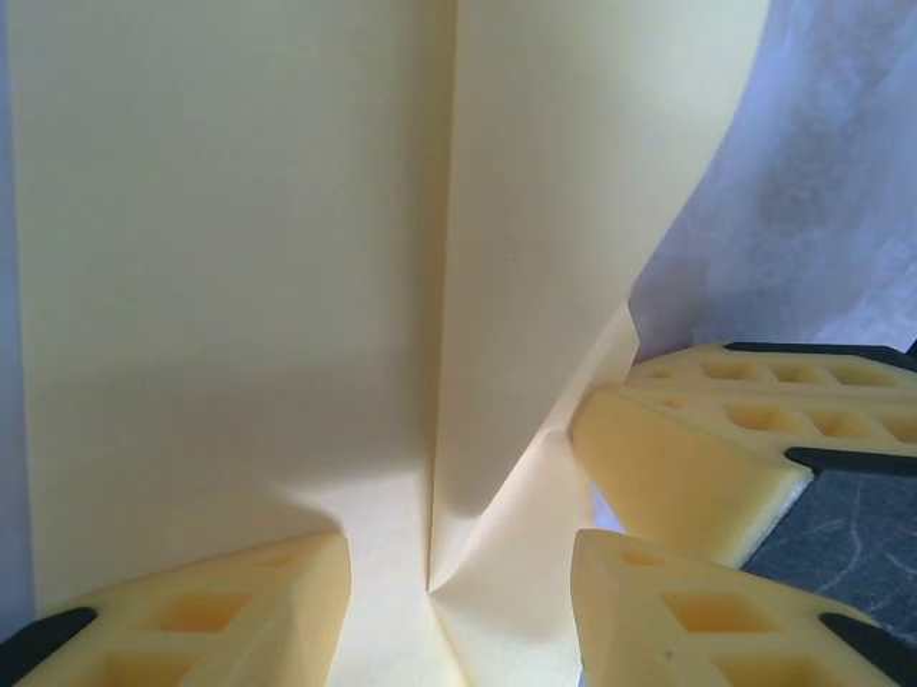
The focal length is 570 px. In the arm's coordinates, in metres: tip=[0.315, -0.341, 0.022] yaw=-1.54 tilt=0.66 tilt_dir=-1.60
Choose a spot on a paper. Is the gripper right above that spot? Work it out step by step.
Paper: at (237, 172)
Going straight down, the gripper lands at: (426, 525)
Offset right in the picture ~ -0.022 m
Offset up in the picture ~ 0.063 m
Picture right, in the arm's axes = (cos(yaw), sin(yaw)) = (cos(-1.54), sin(-1.54)) = (0.031, -1.000)
Picture up, in the arm's axes = (-sin(yaw), cos(yaw)) = (1.000, 0.031)
Move = offset right * picture right + offset up * picture up = -0.022 * (0.031, -1.000) + 0.063 * (1.000, 0.031) = (0.062, 0.024) m
New position = tip + move = (0.315, -0.341) + (0.062, 0.024) = (0.377, -0.317) m
Length of the move = sqrt(0.062**2 + 0.024**2) = 0.066 m
Lined up (within 0.02 m)? 0.066 >= 0.02, so no
